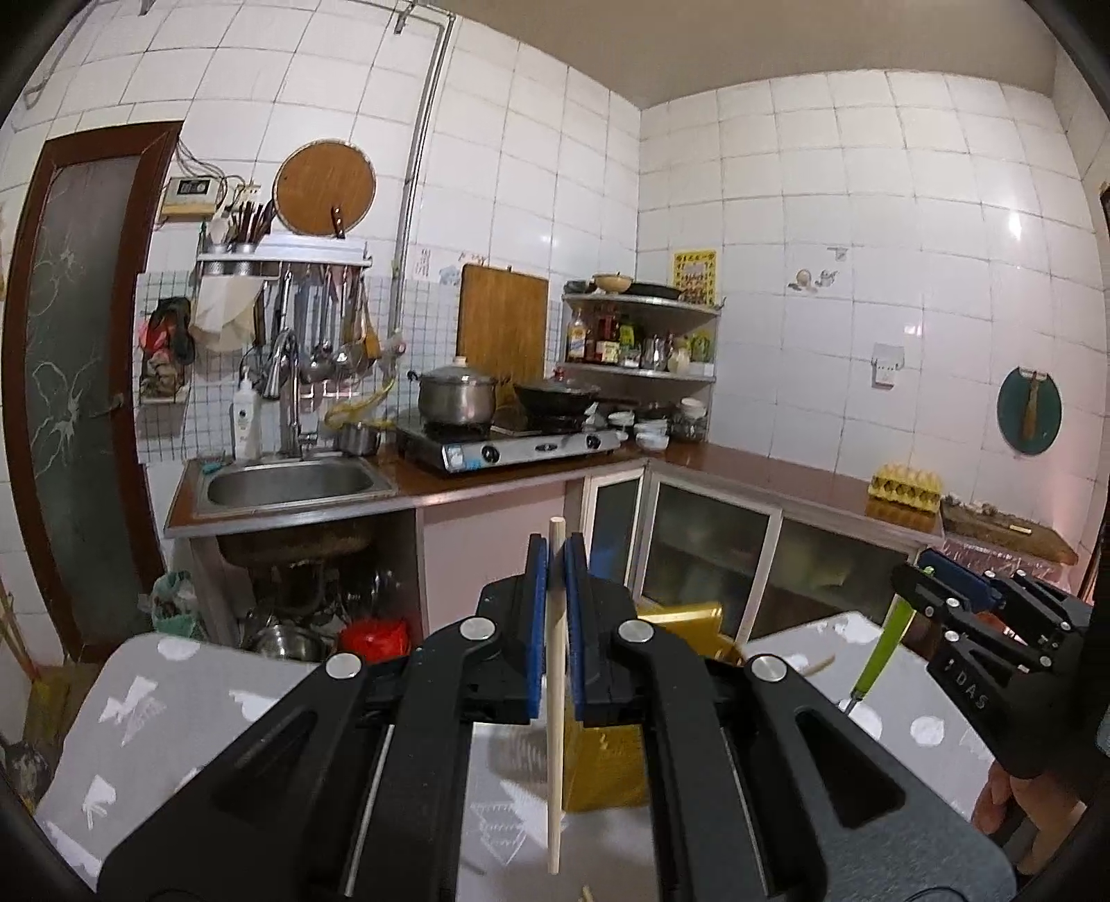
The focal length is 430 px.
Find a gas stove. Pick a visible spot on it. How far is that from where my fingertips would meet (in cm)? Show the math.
Where the fingertips would meet: pixel (554, 553), depth ~ 13.1 cm
Gas stove: pixel (514, 440), depth ~ 124.7 cm
Forward = object depth - fingertip depth = 124.7 - 13.1 = 111.6 cm
Right of the fingertips ~ -11.7 cm
Down from the fingertips ~ -3.9 cm
Distance = sqrt(forward**2 + right**2 + down**2) = sqrt(111.6**2 + (-11.7)**2 + (-3.9)**2) = 112.3 cm
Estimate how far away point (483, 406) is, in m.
1.27
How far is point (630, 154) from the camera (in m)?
2.04
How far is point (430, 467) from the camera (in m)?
1.21
